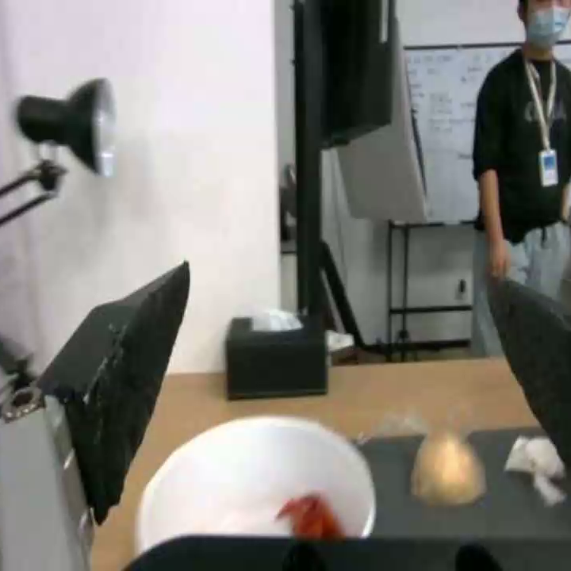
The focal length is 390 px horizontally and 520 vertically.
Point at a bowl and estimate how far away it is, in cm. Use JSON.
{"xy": [243, 476], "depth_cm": 49.0}
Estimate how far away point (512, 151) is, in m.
1.65
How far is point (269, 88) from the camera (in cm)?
79.6
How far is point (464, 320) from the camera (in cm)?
295.4
